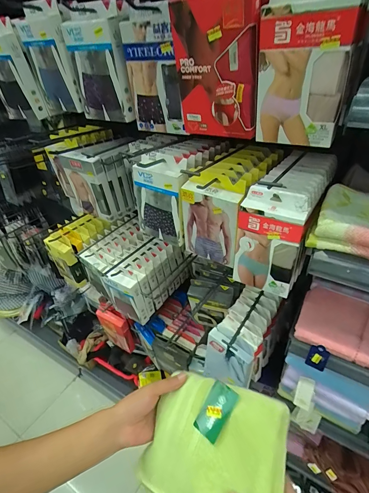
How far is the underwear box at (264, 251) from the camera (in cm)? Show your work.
Edges: (237, 240), (304, 263)
True size ≈ 13.2 cm
Size in the image = √((304 - 237)² + (263 - 240)²) = 71 px
Focal length ≈ 280 px
Depth = focal length · true size / size in the image = 280 · 13.2 / 71 = 52.1 cm
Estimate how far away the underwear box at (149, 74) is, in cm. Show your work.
Edges: (144, 19), (161, 132)
True size ≈ 22.2 cm
Size in the image = √((161 - 144)² + (132 - 19)²) = 114 px
Depth = focal length · true size / size in the image = 280 · 22.2 / 114 = 54.5 cm
